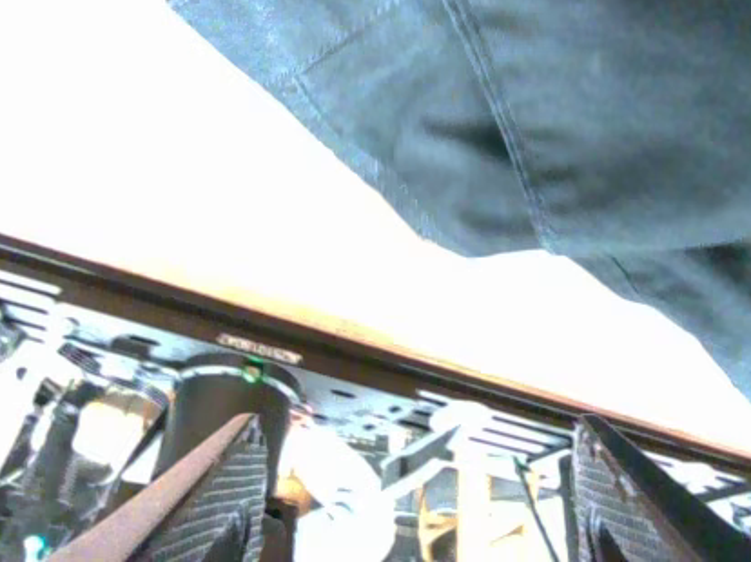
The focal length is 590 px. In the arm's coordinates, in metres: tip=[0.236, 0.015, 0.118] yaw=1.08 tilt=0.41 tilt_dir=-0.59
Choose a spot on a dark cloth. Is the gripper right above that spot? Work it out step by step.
Dark cloth: pixel (673, 96)
Where the gripper would land: (444, 21)
Gap right in the image ~ 0.078 m
Gap up in the image ~ -0.025 m
Image right, in the arm's axes = (cos(yaw), sin(yaw)) = (cos(1.08), sin(1.08)) = (0.471, 0.882)
Image up, in the arm's axes = (-sin(yaw), cos(yaw)) = (-0.882, 0.471)
Move = gap right * image right + gap up * image up = 0.078 * (0.471, 0.882) + (-0.025) * (-0.882, 0.471) = (0.059, 0.057) m
Target = tip + move = (0.236, 0.015) + (0.059, 0.057) = (0.295, 0.072) m
Length of the move = sqrt(0.059**2 + 0.057**2) = 0.082 m
Lined up (within 0.02 m)? 0.082 >= 0.02, so no
